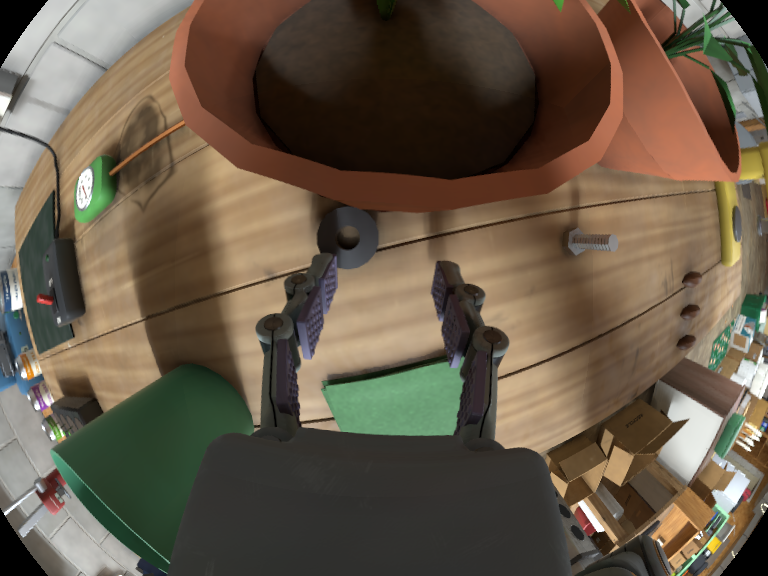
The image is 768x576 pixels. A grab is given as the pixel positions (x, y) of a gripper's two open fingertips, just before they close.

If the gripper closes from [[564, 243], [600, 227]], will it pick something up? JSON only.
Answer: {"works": false, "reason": "blocked"}

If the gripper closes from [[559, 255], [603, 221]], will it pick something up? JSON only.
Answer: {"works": false, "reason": "blocked"}

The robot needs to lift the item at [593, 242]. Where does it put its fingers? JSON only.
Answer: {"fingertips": [[567, 213], [595, 271]]}

